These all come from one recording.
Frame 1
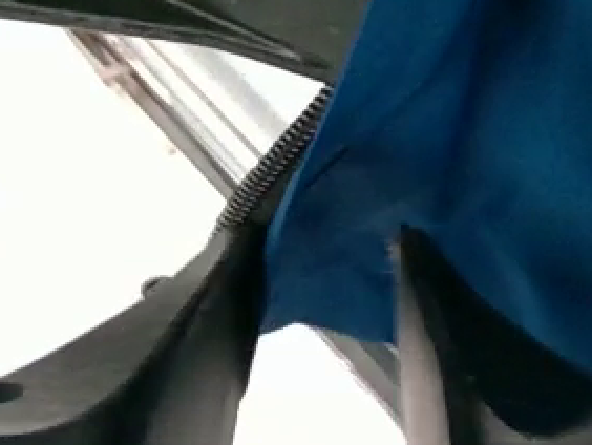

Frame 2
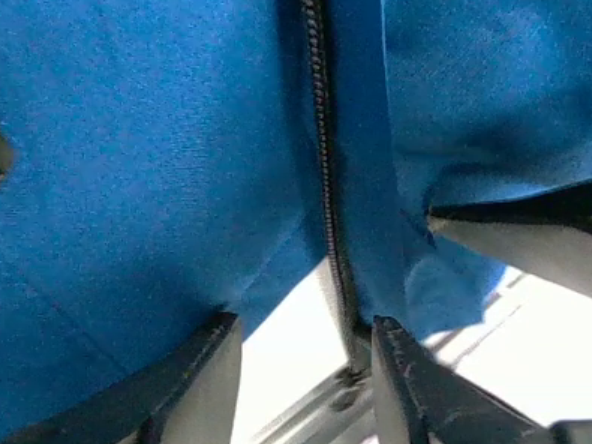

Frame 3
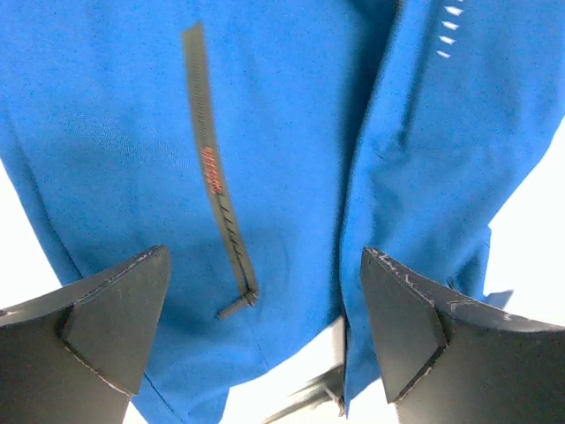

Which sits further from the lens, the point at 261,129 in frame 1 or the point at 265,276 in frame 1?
The point at 261,129 in frame 1
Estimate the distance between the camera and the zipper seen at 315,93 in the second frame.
About 137 mm
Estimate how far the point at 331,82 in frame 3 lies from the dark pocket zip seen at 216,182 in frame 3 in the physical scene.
About 106 mm
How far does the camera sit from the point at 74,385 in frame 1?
About 80 mm
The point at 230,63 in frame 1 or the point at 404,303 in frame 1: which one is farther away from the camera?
The point at 230,63 in frame 1
